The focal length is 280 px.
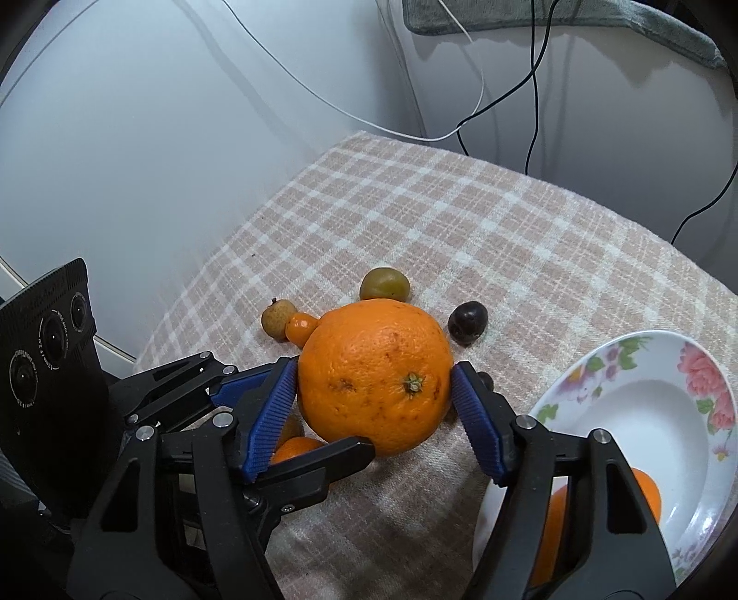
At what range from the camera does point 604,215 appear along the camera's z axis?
0.571 ft

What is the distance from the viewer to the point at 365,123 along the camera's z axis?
15.53 inches

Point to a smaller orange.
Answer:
(647, 489)

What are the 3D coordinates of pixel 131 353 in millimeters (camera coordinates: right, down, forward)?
(-345, 89, 291)

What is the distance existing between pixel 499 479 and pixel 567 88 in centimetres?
39.8

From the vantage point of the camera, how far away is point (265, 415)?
0.078 metres

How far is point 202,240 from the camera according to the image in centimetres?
31.1

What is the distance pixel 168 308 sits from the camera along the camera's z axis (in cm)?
31.1

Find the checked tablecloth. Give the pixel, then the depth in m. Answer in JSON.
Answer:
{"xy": [461, 216], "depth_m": 0.220}

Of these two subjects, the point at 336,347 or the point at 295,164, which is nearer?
the point at 336,347

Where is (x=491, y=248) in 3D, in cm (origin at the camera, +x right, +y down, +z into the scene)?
(8.9, -3.2, 19.6)

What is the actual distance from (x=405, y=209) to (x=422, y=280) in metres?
0.080

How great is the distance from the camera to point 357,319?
11.1cm

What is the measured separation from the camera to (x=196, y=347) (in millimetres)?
240

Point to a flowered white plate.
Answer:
(692, 415)

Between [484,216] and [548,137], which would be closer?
[484,216]

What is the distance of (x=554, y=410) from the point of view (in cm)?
10.4

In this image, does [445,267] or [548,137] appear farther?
[548,137]

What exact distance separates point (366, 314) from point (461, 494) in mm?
112

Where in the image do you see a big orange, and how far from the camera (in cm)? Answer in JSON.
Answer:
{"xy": [375, 375], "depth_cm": 9.9}

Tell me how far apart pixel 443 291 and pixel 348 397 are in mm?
117
